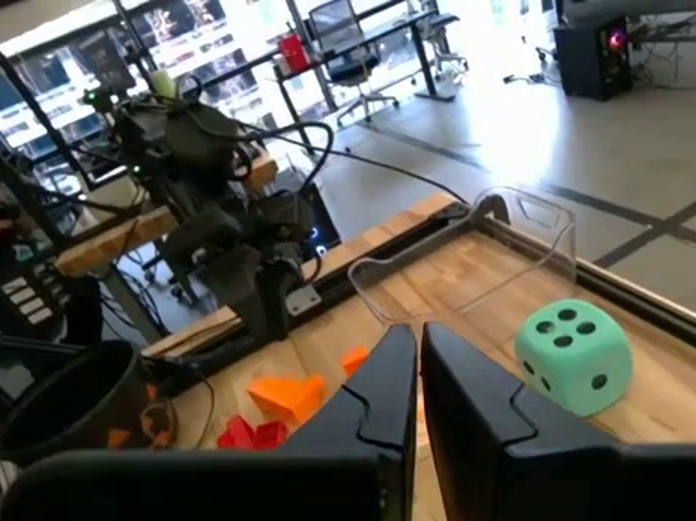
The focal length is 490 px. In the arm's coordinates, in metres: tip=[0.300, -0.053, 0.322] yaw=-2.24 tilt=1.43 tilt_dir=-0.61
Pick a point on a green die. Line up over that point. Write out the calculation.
Green die: pixel (573, 353)
Spot straight below the gripper: below the picture
Error right in the picture ≈ 0.070 m
Error up in the picture ≈ 0.250 m
Picture right, in the arm's axes = (cos(yaw), sin(yaw)) = (cos(-2.24), sin(-2.24)) = (-0.620, -0.784)
Picture up, in the arm's axes = (-sin(yaw), cos(yaw)) = (0.784, -0.620)
Move = error right × picture right + error up × picture up = 0.070 × (-0.620, -0.784) + 0.250 × (0.784, -0.620) = (0.153, -0.210) m
Goal = tip + move = (0.300, -0.053) + (0.153, -0.210) = (0.453, -0.263) m
Length of the move = √(0.153² + (-0.210)²) = 0.260 m
Lined up before moving (within 0.02 m)? 0.260 ≥ 0.02, so no
